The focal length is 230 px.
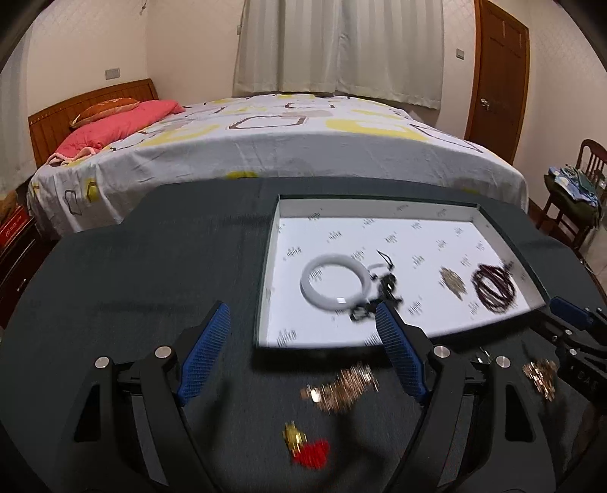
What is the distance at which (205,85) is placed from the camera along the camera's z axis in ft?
4.900

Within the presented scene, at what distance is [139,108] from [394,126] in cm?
138.1

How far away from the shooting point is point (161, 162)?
0.496m

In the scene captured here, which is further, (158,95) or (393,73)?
(158,95)

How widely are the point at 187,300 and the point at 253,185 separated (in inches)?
11.55

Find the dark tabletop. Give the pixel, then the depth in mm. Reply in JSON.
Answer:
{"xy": [133, 273], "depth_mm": 236}

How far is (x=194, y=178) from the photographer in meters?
0.506

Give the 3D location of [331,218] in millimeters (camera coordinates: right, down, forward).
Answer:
(39, -37, 322)

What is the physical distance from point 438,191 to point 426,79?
1.646 m

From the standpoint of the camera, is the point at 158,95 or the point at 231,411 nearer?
the point at 231,411

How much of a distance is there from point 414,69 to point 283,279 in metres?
1.960

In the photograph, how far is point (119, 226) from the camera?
31.8 centimetres

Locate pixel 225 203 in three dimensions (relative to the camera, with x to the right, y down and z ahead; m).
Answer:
(-0.134, -0.072, 0.383)

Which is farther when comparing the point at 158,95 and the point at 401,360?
the point at 158,95

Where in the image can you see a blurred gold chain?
(342, 383)

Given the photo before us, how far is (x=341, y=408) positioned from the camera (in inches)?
5.49

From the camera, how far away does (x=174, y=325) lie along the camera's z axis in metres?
0.189

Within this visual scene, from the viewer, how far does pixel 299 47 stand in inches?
49.69

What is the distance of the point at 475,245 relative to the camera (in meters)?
0.279
